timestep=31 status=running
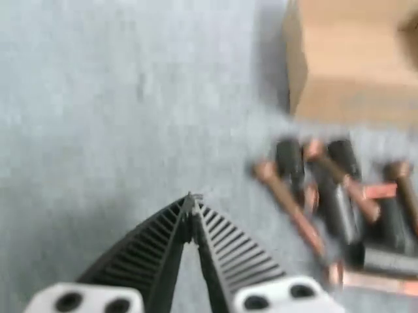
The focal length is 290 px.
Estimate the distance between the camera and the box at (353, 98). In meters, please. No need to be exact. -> 0.23 meters
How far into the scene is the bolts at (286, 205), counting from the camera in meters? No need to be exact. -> 0.20 meters
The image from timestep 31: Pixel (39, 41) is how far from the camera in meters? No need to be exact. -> 0.31 meters
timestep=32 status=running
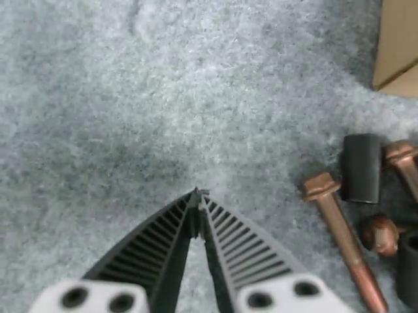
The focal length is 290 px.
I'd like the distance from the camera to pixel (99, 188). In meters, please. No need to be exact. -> 0.16 meters
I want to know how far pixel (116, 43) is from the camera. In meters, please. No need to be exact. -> 0.17 meters
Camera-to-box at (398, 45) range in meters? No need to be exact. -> 0.15 meters
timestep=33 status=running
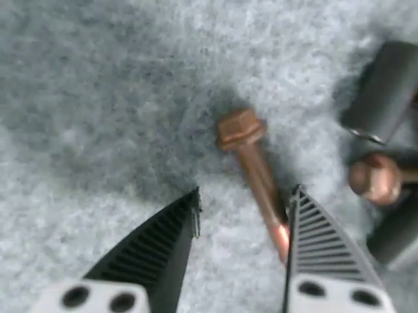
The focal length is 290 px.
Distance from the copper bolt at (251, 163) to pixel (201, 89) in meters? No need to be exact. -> 0.03 meters
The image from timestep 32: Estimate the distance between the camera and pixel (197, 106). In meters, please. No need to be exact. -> 0.17 meters
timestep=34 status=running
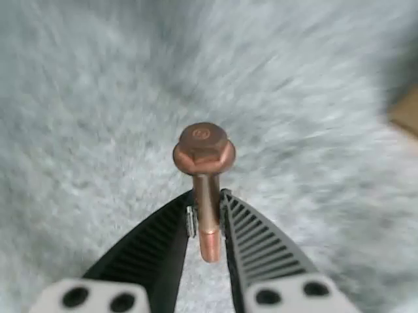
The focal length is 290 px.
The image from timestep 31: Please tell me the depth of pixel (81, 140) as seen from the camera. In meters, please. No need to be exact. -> 0.24 meters
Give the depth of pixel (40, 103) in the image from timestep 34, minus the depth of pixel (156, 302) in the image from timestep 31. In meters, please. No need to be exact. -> 0.11 meters
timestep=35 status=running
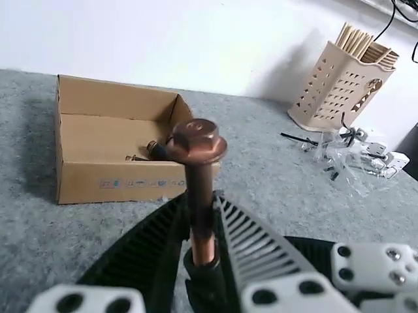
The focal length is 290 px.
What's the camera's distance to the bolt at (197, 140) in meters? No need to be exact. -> 0.09 meters
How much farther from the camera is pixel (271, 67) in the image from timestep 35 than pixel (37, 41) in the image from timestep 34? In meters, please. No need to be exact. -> 0.41 meters
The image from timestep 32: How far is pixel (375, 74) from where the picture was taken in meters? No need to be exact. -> 0.17 meters
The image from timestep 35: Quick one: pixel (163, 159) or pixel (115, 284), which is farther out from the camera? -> pixel (163, 159)
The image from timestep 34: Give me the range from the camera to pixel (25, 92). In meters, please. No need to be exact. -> 0.19 meters
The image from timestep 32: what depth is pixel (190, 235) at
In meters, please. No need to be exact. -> 0.12 meters
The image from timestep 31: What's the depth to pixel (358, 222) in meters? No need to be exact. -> 0.20 meters
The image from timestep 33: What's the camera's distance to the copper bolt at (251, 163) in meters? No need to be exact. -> 0.11 meters
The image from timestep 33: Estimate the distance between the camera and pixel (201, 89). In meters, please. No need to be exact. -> 0.11 meters
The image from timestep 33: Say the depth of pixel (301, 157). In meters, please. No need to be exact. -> 0.12 meters
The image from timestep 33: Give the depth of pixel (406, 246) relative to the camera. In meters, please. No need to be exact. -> 0.11 meters
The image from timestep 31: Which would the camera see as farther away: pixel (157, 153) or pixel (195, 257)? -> pixel (157, 153)
